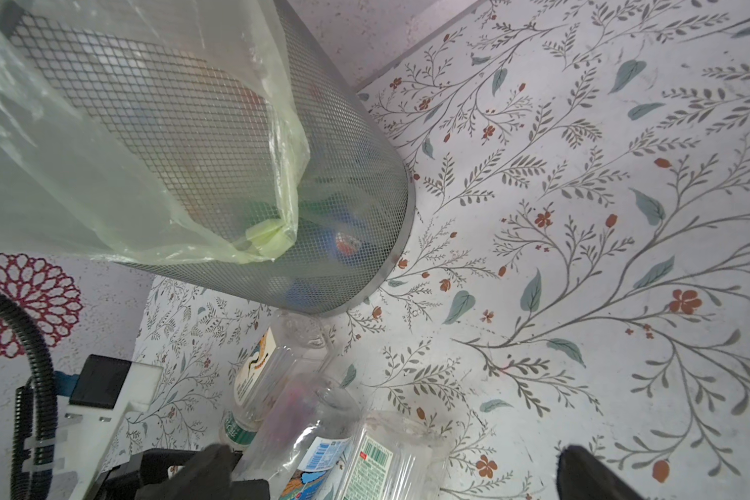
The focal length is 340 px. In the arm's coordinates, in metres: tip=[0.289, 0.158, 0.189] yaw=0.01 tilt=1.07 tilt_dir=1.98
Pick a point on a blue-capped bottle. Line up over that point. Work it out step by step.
Blue-capped bottle: pixel (304, 437)
Where the gripper would land: (550, 459)
Offset right in the image ≈ -0.176 m
Offset up in the image ≈ 0.018 m
Image right, in the arm's axes = (cos(yaw), sin(yaw)) = (cos(0.01), sin(0.01)) = (1.000, 0.010)
Image up, in the arm's axes = (-sin(yaw), cos(yaw)) = (-0.010, 1.000)
Move = offset right × image right + offset up × image up = -0.176 × (1.000, 0.010) + 0.018 × (-0.010, 1.000) = (-0.176, 0.016) m
New position = tip + move = (0.289, 0.158) + (-0.176, 0.016) = (0.113, 0.174) m
Length of the move = √((-0.176)² + 0.016²) = 0.177 m
Lined up to begin with (within 0.02 m)? 0.177 ≥ 0.02, so no
